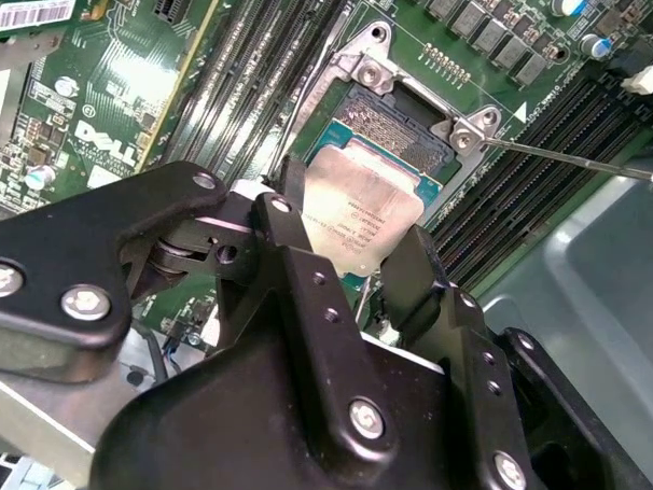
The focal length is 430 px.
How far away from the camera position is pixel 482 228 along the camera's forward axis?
198mm

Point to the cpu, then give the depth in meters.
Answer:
[365, 215], 0.149 meters

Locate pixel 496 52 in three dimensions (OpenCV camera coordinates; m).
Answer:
(0.063, -0.071, 0.158)

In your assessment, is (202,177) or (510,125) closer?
(202,177)

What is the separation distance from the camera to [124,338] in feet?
0.20

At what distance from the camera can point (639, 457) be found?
0.13 meters

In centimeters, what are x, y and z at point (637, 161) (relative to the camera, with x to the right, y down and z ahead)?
(13.0, -3.5, 18.0)

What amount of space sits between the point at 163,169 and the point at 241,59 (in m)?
0.08

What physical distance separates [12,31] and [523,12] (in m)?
0.16

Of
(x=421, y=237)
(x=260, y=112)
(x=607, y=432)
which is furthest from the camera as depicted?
(x=260, y=112)

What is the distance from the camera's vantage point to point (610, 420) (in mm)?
141

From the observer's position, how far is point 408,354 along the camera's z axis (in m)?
0.09

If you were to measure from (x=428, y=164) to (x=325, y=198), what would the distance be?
2.32 inches

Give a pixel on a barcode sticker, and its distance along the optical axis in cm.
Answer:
(36,13), 11.2 cm

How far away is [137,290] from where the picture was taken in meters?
0.10

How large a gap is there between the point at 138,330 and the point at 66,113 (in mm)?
110

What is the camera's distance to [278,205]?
111mm

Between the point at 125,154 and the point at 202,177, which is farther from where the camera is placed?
the point at 125,154

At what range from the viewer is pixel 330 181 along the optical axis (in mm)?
142
